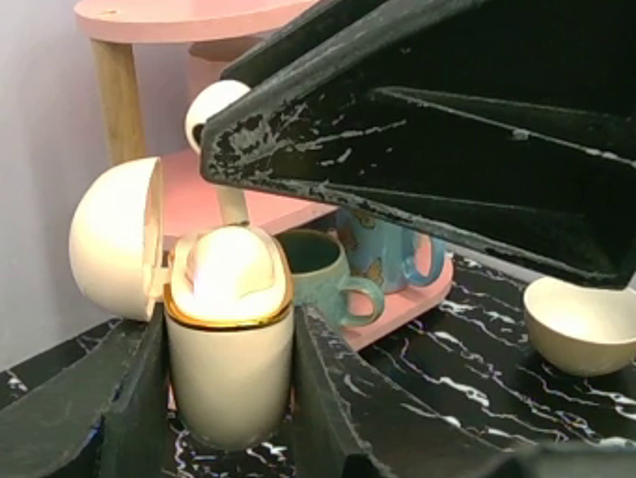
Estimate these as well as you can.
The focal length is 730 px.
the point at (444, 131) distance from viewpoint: 132 mm.
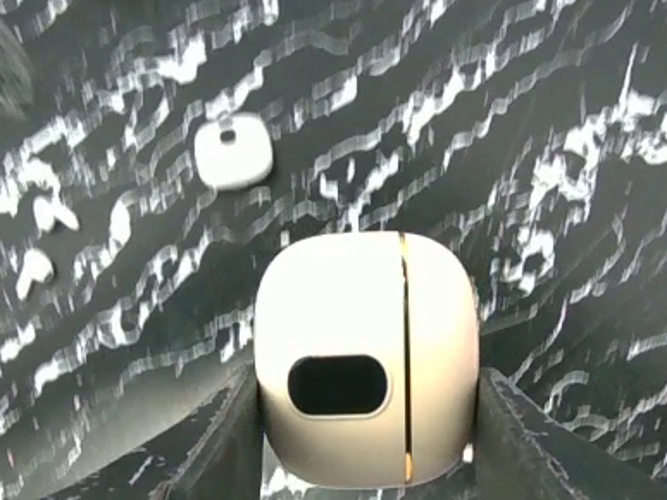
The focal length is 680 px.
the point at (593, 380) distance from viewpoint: 411 mm.
